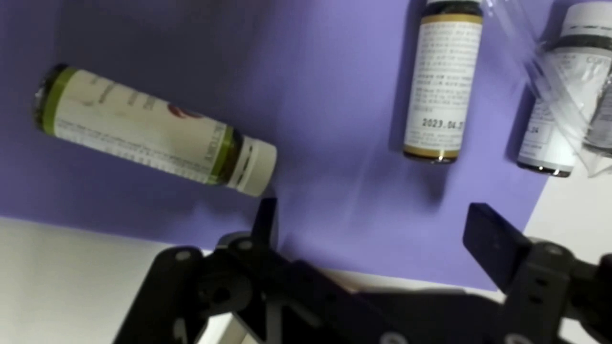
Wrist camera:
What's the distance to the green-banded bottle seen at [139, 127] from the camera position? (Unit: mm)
116 millimetres
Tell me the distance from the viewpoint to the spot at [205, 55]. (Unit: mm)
137 millimetres
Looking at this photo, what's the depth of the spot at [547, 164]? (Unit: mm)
171 millimetres
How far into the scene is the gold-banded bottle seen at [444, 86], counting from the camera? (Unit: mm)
142 millimetres
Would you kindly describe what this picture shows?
The picture shows a close view of small labelled bottles lying on a purple surface, with some clear plastic at the upper right and black gripper parts along the bottom edge.
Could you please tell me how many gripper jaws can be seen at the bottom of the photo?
There are two gripper jaws at the bottom of the photo.
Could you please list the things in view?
In view are small labelled bottles, some clear plastic, a purple surface, a pale surface beneath it and black gripper jaws.
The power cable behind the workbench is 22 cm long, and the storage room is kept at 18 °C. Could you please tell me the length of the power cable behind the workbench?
The power cable behind the workbench is 22 cm long.
